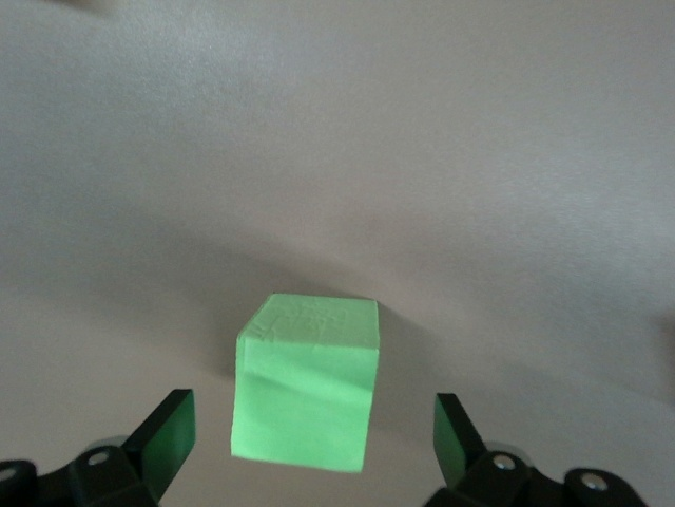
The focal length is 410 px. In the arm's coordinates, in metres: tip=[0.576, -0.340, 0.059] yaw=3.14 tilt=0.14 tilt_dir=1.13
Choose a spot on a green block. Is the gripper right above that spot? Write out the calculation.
Green block: pixel (308, 349)
Spot straight below the gripper: (315, 412)
Offset right in the picture: about -0.002 m
Offset up in the picture: about 0.027 m
Picture right, in the arm's axes = (cos(yaw), sin(yaw)) = (cos(3.14), sin(3.14)) = (-1.000, 0.002)
Picture up, in the arm's axes = (-sin(yaw), cos(yaw)) = (-0.002, -1.000)
Move = offset right * picture right + offset up * picture up = -0.002 * (-1.000, 0.002) + 0.027 * (-0.002, -1.000) = (0.002, -0.027) m
Goal = tip + move = (0.576, -0.340) + (0.002, -0.027) = (0.578, -0.367) m
Distance to move = sqrt(0.002^2 + (-0.027)^2) = 0.027 m
Lined up (within 0.02 m)? 0.027 >= 0.02, so no
